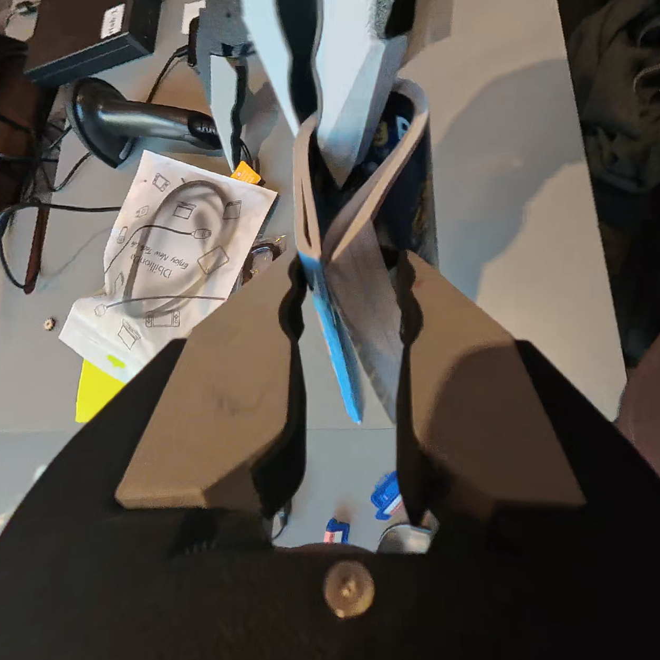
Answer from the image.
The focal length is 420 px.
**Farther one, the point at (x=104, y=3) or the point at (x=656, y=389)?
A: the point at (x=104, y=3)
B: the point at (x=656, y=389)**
A

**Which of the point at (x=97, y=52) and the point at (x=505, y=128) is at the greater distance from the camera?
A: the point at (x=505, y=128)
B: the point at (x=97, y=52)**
B

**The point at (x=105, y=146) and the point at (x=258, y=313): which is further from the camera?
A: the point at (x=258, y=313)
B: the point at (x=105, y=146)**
B

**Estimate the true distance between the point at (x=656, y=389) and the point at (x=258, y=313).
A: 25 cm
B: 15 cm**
A

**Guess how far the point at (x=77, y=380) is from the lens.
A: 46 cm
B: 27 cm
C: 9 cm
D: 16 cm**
A

